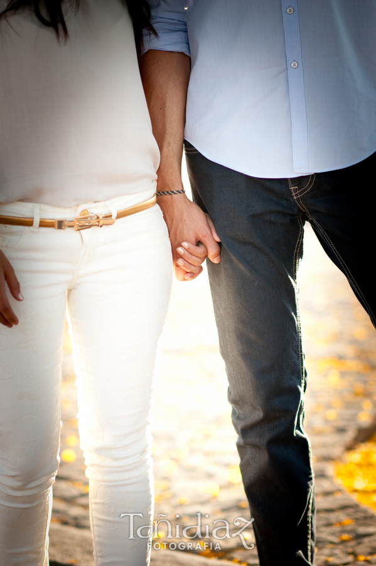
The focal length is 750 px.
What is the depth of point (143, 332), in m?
1.50
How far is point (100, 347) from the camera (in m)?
1.48
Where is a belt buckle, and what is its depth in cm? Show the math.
Pixel: (91, 221)
Edges: (73, 223), (114, 219)
Size in pixels = √((114 − 73)² + (223 − 219)²) = 41 px
Actual size ≈ 7.8 cm
Depth = focal length × actual size / size in pixels = 750 × 7.8 / 41 = 142.7 cm
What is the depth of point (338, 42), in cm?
156.2
